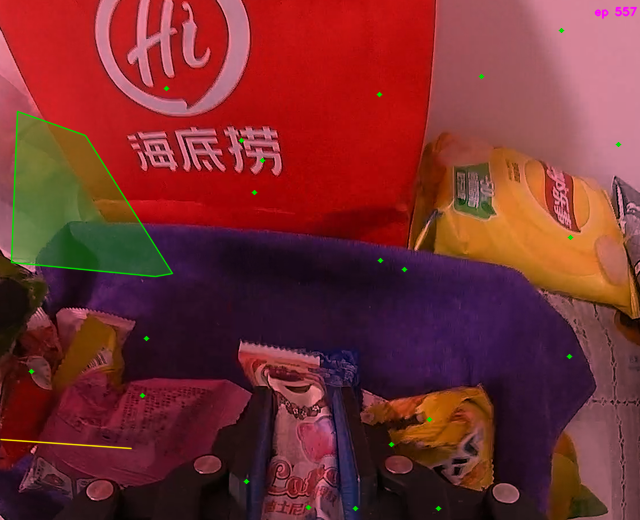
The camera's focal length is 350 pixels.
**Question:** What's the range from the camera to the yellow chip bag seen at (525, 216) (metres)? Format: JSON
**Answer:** {"estimate_m": 0.194}

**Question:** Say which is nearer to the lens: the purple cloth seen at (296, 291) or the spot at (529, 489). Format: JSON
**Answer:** {"estimate": "spot at (529, 489)"}

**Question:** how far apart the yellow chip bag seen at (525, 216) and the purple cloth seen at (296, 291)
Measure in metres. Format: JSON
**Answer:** {"estimate_m": 0.152}

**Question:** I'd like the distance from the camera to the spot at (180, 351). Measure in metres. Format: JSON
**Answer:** {"estimate_m": 0.192}

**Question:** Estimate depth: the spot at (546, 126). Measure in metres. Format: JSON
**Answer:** {"estimate_m": 0.237}

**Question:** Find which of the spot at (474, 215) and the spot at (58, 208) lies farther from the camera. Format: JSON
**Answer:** {"estimate": "spot at (58, 208)"}

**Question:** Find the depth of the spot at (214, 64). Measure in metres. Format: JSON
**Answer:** {"estimate_m": 0.133}

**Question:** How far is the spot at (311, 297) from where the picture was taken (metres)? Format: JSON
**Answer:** {"estimate_m": 0.207}

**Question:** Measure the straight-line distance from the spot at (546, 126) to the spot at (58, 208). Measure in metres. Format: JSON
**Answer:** {"estimate_m": 0.409}

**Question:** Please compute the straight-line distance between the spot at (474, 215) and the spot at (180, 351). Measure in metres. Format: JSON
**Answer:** {"estimate_m": 0.191}

